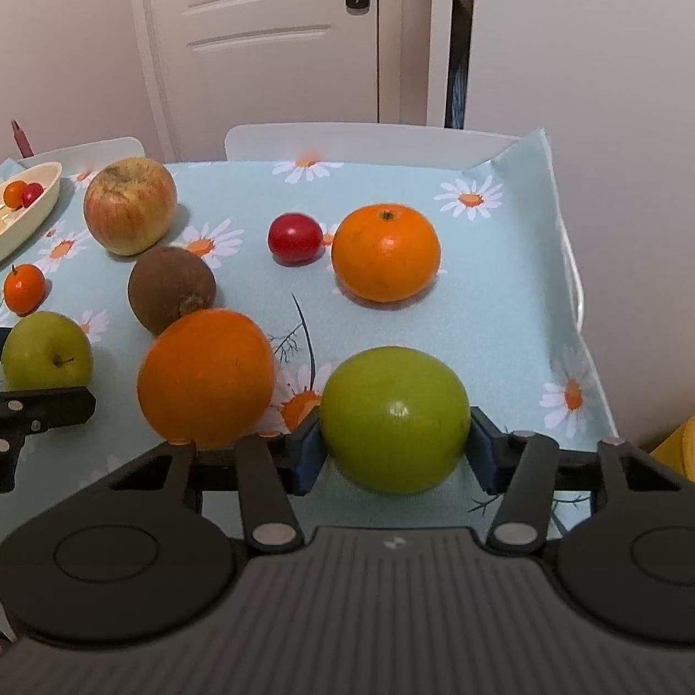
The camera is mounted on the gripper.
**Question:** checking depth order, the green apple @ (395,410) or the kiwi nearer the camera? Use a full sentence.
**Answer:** Of the green apple @ (395,410) and the kiwi, the lower depth value goes to the green apple.

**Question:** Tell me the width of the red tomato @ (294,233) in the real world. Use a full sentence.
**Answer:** Measured across, the red tomato @ (294,233) comes to 0.033 m.

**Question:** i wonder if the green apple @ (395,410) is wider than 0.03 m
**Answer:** Yes.

